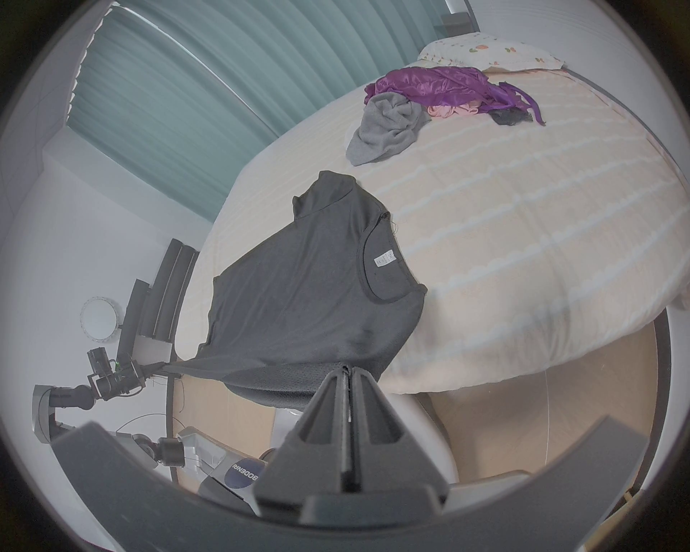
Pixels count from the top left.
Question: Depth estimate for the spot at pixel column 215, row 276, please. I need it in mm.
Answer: From where the picture was taken, the spot at pixel column 215, row 276 is about 621 mm away.

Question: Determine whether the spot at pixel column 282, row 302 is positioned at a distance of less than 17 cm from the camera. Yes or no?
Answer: No.

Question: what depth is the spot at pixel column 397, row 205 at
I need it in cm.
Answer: From the viewpoint of this photo, the spot at pixel column 397, row 205 is 32.0 cm away.

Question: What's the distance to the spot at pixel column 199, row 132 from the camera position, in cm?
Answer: The spot at pixel column 199, row 132 is at a depth of 116.7 cm.

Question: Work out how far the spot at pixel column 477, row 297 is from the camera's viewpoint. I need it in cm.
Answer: From where the picture was taken, the spot at pixel column 477, row 297 is about 20.0 cm away.

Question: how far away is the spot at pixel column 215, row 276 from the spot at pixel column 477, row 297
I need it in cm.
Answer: The distance separating the spot at pixel column 477, row 297 and the spot at pixel column 215, row 276 is roughly 77.9 cm.

